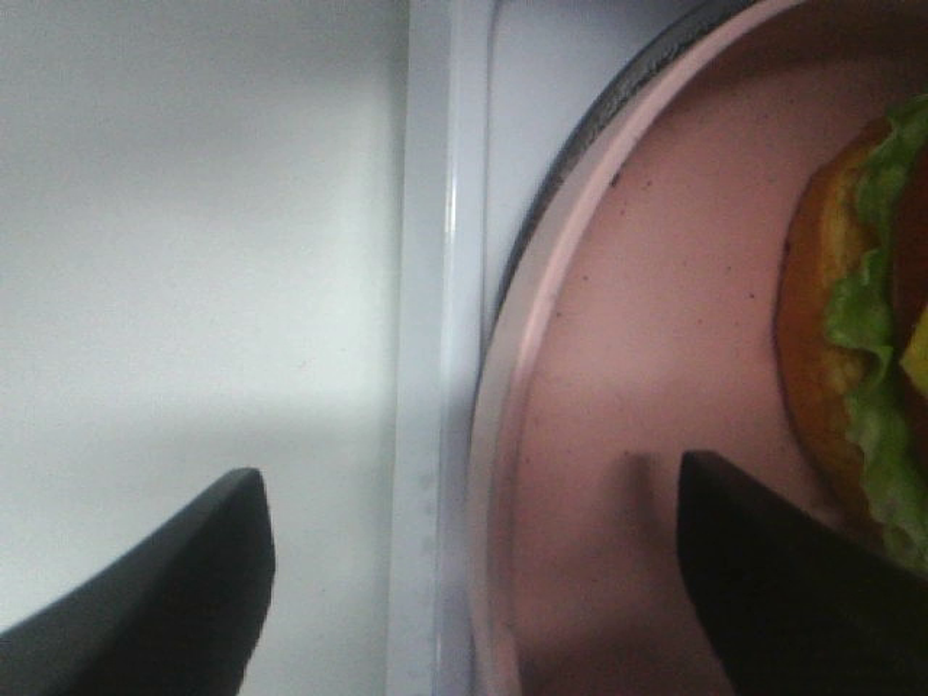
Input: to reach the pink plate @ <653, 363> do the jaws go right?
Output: yes
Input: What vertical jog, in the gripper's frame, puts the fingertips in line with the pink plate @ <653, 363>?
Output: 1.2 centimeters up
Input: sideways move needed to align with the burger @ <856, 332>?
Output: 6.8 centimeters right
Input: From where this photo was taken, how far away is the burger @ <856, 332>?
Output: roughly 12.7 centimeters
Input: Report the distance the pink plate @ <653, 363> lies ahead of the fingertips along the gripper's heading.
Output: roughly 3.1 centimeters
